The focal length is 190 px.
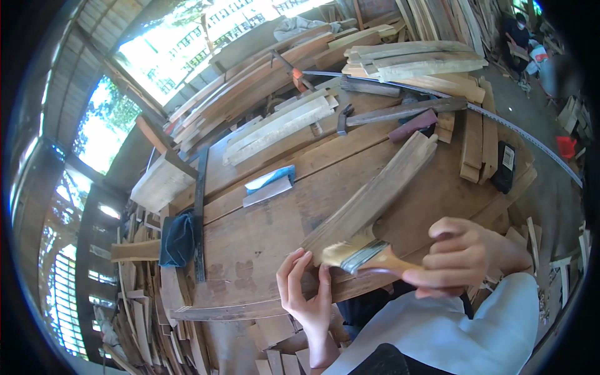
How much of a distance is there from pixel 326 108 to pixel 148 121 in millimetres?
2701

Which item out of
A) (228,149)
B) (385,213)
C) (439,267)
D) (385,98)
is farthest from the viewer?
(228,149)

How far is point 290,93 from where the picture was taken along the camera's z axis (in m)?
0.75

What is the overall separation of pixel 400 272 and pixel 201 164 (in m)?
0.60

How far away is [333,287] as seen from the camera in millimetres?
276

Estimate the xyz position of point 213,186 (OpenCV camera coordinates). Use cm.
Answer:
(-24.8, 0.1, 47.8)

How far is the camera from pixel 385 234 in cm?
27.0

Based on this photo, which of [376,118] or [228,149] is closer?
[376,118]

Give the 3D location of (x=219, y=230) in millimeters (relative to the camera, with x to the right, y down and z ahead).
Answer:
(-194, 101, 399)

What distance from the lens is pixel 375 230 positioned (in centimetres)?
27.9

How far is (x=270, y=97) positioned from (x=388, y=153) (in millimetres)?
570

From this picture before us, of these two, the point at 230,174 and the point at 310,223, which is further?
the point at 230,174

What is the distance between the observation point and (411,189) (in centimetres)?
28.2

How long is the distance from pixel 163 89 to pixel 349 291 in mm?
6993

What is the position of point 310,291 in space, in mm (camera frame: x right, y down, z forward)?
(8, 178, 288)

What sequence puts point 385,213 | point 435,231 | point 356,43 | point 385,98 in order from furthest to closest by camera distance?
point 356,43
point 385,98
point 385,213
point 435,231

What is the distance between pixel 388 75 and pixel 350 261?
330 millimetres

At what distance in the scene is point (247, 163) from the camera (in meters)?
0.46

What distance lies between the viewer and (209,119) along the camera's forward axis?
0.74m

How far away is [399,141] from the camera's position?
32.0 centimetres

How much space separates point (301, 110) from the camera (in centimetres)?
41.6

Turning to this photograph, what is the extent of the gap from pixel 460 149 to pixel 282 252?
0.38 meters

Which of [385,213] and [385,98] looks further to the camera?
[385,98]
